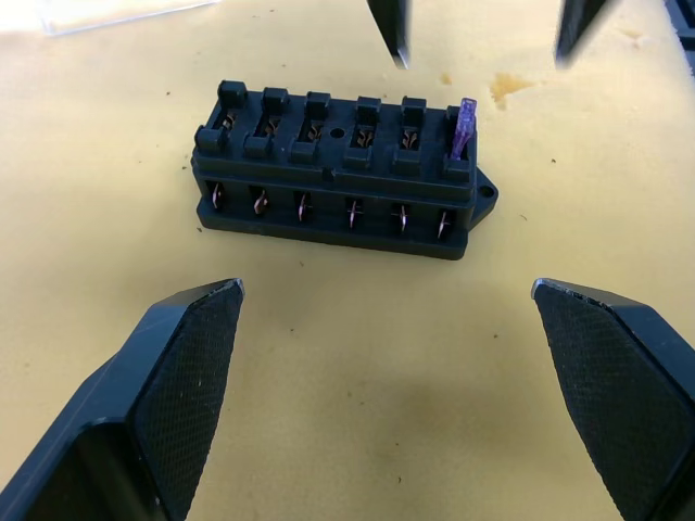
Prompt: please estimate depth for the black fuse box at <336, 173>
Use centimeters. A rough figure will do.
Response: ~13cm.

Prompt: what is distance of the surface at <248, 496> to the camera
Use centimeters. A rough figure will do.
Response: ~11cm.

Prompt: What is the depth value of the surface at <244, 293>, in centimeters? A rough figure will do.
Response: ~14cm.

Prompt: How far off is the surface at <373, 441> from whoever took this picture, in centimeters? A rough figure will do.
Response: ~11cm.

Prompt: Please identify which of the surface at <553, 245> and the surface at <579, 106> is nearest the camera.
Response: The surface at <553, 245>.

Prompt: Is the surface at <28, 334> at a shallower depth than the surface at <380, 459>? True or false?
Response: False.

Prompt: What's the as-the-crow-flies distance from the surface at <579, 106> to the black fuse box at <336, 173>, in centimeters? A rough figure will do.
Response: ~11cm.

